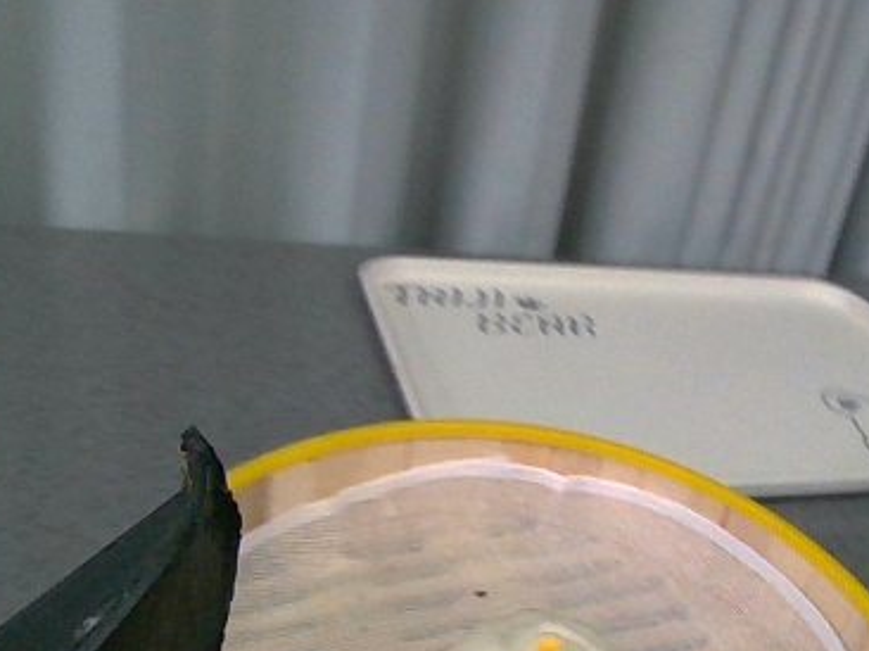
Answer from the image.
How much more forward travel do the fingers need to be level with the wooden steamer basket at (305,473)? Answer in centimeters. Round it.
16 cm.

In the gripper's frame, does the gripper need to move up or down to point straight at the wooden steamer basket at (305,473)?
Down.

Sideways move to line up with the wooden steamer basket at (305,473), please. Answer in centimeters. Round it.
Left by 8 cm.

